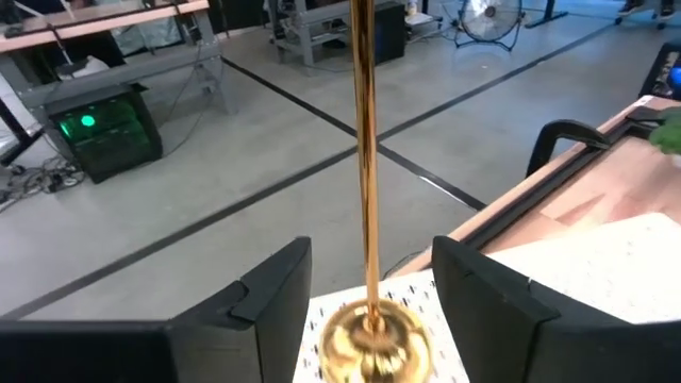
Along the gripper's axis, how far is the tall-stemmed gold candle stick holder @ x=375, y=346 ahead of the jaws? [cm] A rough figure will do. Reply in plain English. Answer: Along the tool axis, the tall-stemmed gold candle stick holder @ x=375, y=346 sits beyond the tool tip by 7 cm.
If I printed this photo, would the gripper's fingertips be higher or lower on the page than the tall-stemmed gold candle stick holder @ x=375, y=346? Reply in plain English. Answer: The gripper's fingertips are higher in the photo.
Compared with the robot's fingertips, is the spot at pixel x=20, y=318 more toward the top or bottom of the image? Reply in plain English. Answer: The spot at pixel x=20, y=318 is nearer the bottom of the image than the robot's fingertips.
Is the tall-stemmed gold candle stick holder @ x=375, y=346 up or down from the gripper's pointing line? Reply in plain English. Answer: In the gripper frame, pointing straight at the tall-stemmed gold candle stick holder @ x=375, y=346 requires the gripper to move down.
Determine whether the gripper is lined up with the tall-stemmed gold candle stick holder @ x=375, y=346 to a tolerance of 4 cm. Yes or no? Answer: No
